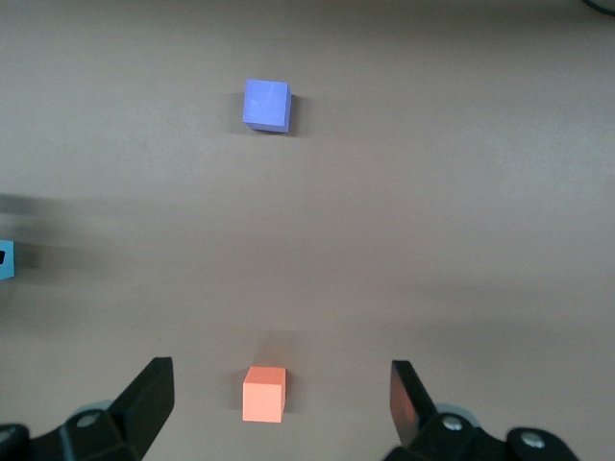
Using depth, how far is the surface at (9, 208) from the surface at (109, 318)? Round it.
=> 24 centimeters
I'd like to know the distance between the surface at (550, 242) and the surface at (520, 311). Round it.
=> 12 centimeters
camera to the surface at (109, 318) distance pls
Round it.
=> 63 centimeters
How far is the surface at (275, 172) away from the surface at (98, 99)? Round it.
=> 31 centimeters
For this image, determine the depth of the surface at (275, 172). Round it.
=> 59 centimeters
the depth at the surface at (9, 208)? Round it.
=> 61 centimeters
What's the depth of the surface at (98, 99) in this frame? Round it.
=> 59 centimeters
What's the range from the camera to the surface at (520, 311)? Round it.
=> 60 centimeters
